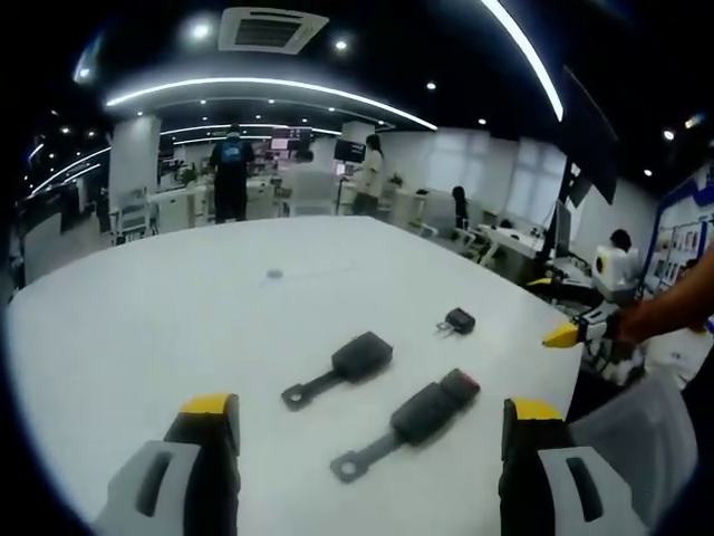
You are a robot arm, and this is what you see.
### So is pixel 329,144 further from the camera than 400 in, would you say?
no

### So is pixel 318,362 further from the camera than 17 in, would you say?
no

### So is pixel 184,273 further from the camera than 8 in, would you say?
yes

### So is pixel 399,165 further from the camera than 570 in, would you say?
no

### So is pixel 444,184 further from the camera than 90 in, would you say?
yes

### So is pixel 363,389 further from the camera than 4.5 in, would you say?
yes

